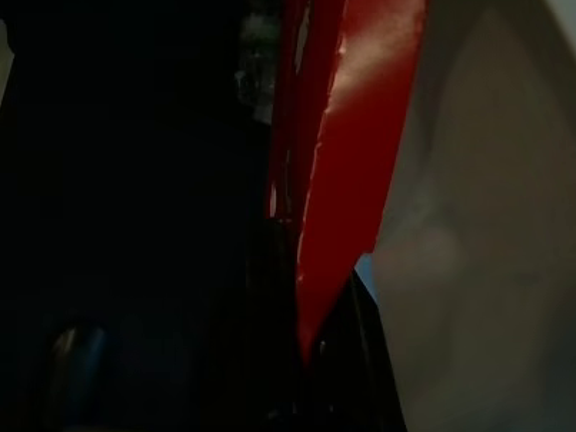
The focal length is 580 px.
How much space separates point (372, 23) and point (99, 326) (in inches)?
23.08

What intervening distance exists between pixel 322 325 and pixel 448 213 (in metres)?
0.02

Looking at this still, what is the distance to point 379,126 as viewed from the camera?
7.8cm

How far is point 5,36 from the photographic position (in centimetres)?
56.7

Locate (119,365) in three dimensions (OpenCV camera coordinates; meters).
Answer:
(-0.176, 0.155, 0.612)

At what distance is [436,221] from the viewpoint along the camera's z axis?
0.284 feet

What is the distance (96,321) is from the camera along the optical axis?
0.60m

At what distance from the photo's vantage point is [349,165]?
0.258ft

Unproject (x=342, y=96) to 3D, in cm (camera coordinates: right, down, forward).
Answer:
(0.7, -1.5, 7.4)

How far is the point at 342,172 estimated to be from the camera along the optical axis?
0.08m

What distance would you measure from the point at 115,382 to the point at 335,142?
1.949 ft

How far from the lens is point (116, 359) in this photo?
24.06 inches

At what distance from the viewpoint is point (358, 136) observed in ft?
0.25

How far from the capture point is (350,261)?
84 mm

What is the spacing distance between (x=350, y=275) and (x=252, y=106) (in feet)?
1.98

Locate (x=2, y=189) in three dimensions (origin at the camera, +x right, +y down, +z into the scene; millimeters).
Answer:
(-287, -26, 568)

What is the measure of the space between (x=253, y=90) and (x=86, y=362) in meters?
0.34
